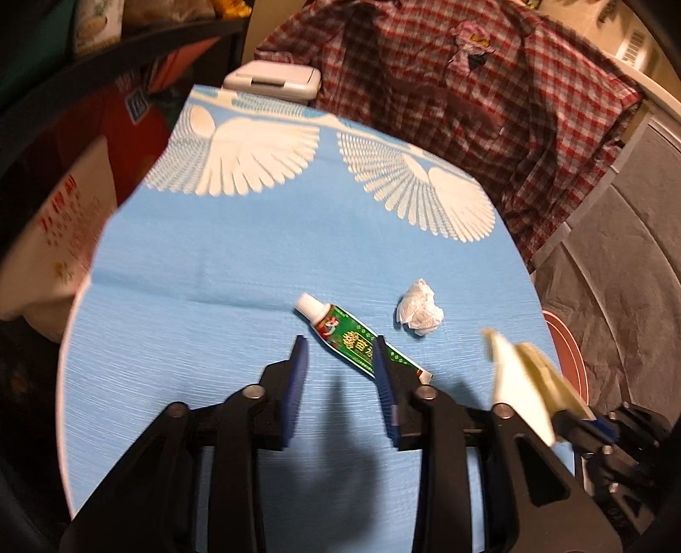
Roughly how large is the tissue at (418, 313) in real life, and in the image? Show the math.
True size ≈ 3.1 cm
Opposite edges: (409, 327), (433, 292)
Size in the image = √((433 - 409)² + (327 - 292)²) = 42 px
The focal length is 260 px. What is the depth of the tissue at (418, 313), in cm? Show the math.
Distance from the camera = focal length · true size / size in the image = 260 · 3.1 / 42 = 19.2 cm
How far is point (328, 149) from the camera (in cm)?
29.5
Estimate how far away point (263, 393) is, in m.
0.08
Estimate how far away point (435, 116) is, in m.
0.52
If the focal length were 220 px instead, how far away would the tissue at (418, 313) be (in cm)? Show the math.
Distance from the camera = focal length · true size / size in the image = 220 · 3.1 / 42 = 16.2 cm
